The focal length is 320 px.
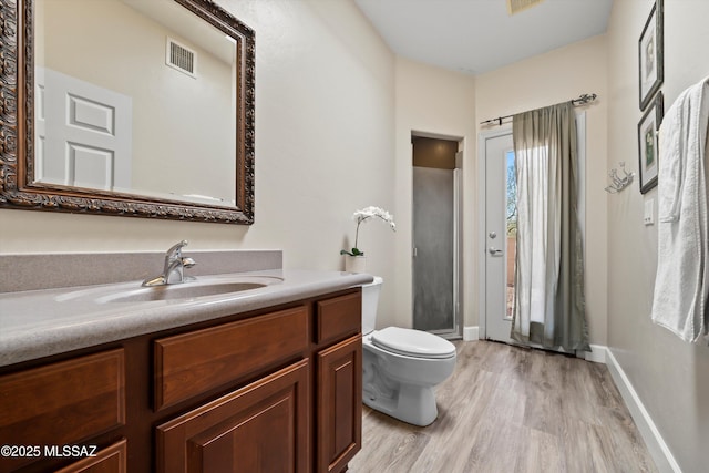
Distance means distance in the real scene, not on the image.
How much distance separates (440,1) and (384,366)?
8.13 feet

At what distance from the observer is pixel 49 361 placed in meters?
0.49

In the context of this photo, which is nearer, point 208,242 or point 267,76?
point 208,242

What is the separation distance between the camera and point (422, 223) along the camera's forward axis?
10.8 ft

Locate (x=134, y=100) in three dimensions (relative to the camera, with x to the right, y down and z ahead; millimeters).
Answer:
(-732, -453, 1077)

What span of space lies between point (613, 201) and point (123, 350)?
3.03 metres

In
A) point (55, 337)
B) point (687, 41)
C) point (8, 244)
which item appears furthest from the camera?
point (687, 41)

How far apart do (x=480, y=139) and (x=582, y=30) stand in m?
1.08

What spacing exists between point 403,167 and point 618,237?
1679 millimetres

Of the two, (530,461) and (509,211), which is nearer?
(530,461)

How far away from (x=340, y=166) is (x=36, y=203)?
151 cm

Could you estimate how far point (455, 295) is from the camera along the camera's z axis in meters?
3.27

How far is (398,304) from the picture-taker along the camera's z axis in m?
2.92

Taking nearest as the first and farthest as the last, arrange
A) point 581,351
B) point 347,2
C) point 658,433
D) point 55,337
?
point 55,337
point 658,433
point 347,2
point 581,351

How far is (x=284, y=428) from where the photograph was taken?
916 mm

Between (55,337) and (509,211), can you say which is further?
(509,211)

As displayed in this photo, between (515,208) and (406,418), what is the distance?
2.13m

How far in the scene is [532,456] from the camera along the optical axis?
1.48 metres

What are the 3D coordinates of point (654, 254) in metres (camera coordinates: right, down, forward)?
(1.34, 0.08, 1.45)

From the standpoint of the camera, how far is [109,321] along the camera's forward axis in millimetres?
536

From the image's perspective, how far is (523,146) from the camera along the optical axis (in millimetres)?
2900

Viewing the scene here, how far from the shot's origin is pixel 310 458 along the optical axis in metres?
1.04

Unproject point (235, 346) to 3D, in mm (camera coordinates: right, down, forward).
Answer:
(-285, 262, 774)
